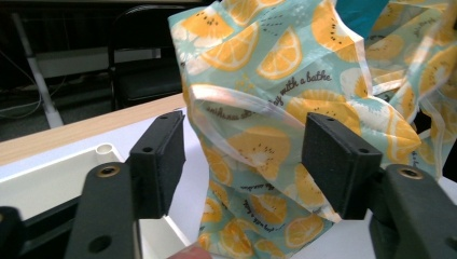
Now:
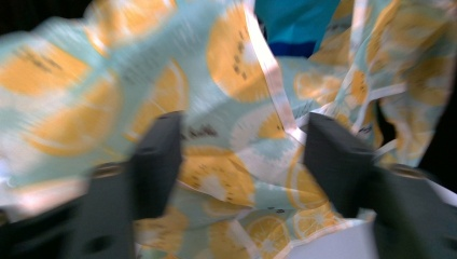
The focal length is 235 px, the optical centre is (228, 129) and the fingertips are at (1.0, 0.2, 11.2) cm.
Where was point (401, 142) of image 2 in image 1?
[436, 131]
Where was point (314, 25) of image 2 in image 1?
[364, 24]
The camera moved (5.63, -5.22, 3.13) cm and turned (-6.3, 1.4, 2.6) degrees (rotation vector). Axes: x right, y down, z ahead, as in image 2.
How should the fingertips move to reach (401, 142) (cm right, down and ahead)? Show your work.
In image 1: (436, 131)
Lens distortion: small
With the camera's turn undone = (436, 131) rotated by (6.3, -1.4, -2.6) degrees = (427, 96)
Shift in y = 96 − 142 = -46 px
Pixels from centre = 96 − 129 = -33 px
Depth = (focal length × move down − pixels from centre × move ahead) ÷ shift = (235 × (-5.22) − (-33) × 3.13) ÷ (-46) = (-1226.7 − (-103.29)) ÷ (-46) = -1123.41 ÷ (-46) = 24.4 cm
Right of the camera ≈ 18.2 cm
Down from the camera ≈ 1.4 cm
Offset = (right, down, depth) − fingertips = (18.2, 1.4, 24.4) − (1.0, 0.2, 11.2) = (17.2, 1.2, 13.2) cm
If I closed now, would that point be between the fingertips? no
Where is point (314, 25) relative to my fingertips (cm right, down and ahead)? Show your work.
In image 1: (364, 24)
Lens distortion: small
With the camera's turn undone = (364, 24) rotated by (6.3, -1.4, -2.6) degrees = (358, -13)
Shift in x = 358 − 314 = 44 px
Pixels from centre = 358 − 228 = 130 px
Depth = (focal length × move right − pixels from centre × move ahead) ÷ shift = (235 × 5.63 − 130 × 3.13) ÷ 44 = (1323.05 − 406.9) ÷ 44 = 916.15 ÷ 44 = 20.8 cm
Right of the camera = (x − centre x) × depth ÷ focal length = (314 − 228) × 20.8 ÷ 235 = 7.6 cm
Down from the camera = (y − centre y) × depth ÷ focal length = (25 − 129) × 20.8 ÷ 235 = -9.2 cm
Offset = (right, down, depth) − fingertips = (7.6, -9.2, 20.8) − (1.0, 0.2, 11.2) = (6.6, -9.4, 9.6) cm
If I closed now, would that point be between the fingertips? no
